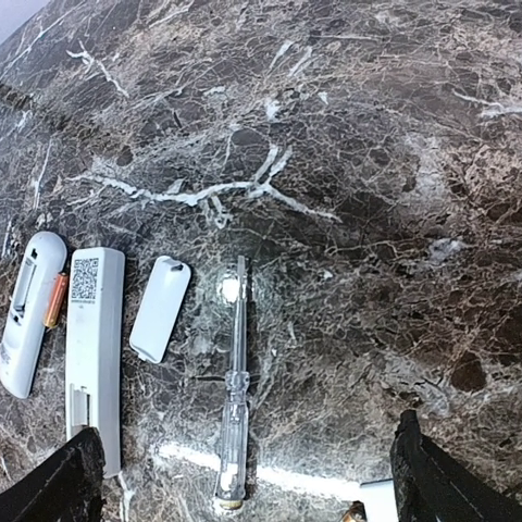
The qr code at column 85, row 269 lies ahead of the gripper tips, along the gripper axis, by 13.5 cm.
The arm's lateral step to align the jaws with the qr code at column 85, row 269 is 10.2 cm left.
